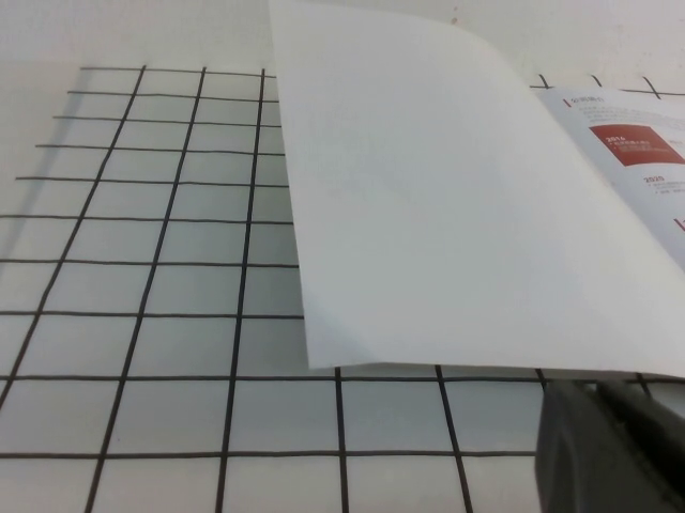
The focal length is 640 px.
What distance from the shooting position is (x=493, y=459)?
0.287 m

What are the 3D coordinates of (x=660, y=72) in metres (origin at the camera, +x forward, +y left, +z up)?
(0.600, -0.297, 0.179)

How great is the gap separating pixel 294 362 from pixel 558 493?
0.750 feet

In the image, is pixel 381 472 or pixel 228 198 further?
pixel 228 198

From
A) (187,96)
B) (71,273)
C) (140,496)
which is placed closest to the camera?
(140,496)

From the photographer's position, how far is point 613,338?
12.35 inches

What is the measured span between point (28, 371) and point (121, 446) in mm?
68

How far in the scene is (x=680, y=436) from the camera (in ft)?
0.291

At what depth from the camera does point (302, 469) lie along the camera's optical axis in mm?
274

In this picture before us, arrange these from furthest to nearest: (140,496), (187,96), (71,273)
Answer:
(187,96) → (71,273) → (140,496)

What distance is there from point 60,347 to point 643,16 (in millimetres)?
537

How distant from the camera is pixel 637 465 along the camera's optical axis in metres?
0.082

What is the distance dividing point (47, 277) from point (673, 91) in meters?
0.569

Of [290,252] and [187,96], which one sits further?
[187,96]

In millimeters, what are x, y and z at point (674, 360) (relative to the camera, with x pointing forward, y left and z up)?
(308, -159, -45)

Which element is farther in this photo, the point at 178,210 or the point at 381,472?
the point at 178,210

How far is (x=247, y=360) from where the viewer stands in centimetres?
32.2

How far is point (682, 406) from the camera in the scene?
321 mm

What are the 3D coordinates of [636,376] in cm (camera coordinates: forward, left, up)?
(33.0, -15.1, -5.7)

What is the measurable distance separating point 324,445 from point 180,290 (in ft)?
0.420

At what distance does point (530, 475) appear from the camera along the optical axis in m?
0.282

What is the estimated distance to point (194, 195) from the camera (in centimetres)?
43.1

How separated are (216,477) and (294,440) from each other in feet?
0.120
